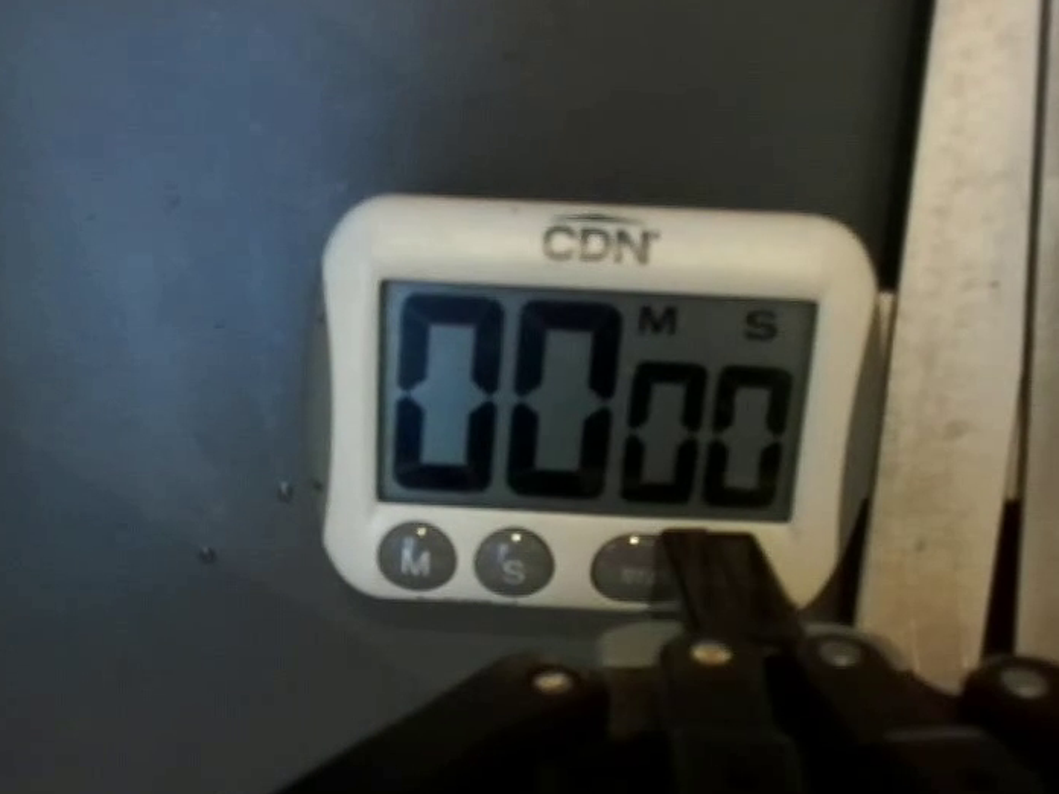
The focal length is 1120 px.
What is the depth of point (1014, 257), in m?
0.172
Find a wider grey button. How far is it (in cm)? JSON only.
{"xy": [632, 575], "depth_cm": 17.1}
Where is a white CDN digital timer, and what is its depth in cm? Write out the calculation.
Location: (591, 362)
Edge pixels: (318, 393), (850, 419)
Size in pixels = sqrt((850 - 318)^2 + (419 - 393)^2) = 533 px
True size ≈ 7.8 cm
Distance from the camera = focal length * true size / size in pixels = 1120 * 7.8 / 533 = 16.4 cm
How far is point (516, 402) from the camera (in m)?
0.164
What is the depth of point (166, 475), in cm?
19.6
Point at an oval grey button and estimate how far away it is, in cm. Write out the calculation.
Location: (516, 560)
Edge pixels: (475, 562), (553, 562)
Size in pixels = 553 - 475 = 78 px
True size ≈ 1.2 cm
Distance from the camera = focal length * true size / size in pixels = 1120 * 1.2 / 78 = 17.2 cm
